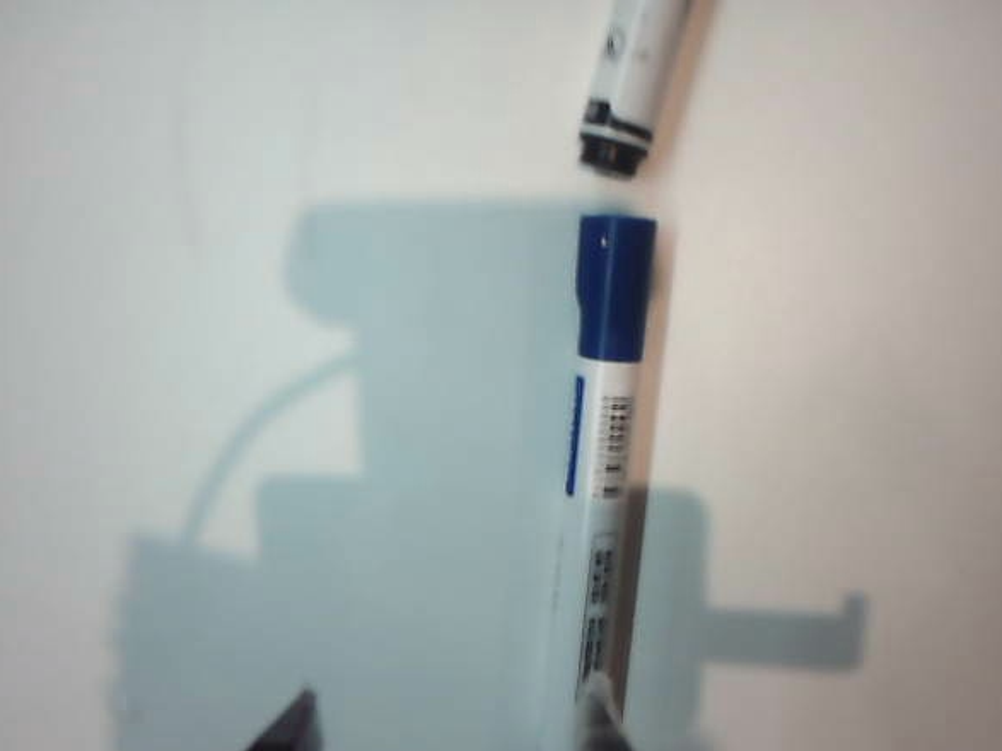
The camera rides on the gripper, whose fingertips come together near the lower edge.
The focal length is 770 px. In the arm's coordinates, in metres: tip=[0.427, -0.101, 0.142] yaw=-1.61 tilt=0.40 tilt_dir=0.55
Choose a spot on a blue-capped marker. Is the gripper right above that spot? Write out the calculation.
Blue-capped marker: at (617, 243)
Spot straight below the gripper: (574, 509)
Offset right in the picture ≈ 0.008 m
Offset up in the picture ≈ 0.061 m
Picture right, in the arm's axes = (cos(yaw), sin(yaw)) = (cos(-1.61), sin(-1.61)) = (-0.039, -0.999)
Picture up, in the arm's axes = (-sin(yaw), cos(yaw)) = (0.999, -0.039)
Move = offset right × picture right + offset up × picture up = 0.008 × (-0.039, -0.999) + 0.061 × (0.999, -0.039) = (0.061, -0.010) m
Goal = tip + move = (0.427, -0.101) + (0.061, -0.010) = (0.488, -0.111) m
Distance to move = √(0.061² + (-0.010)²) = 0.062 m
Lined up (within 0.02 m)? 0.062 ≥ 0.02, so no
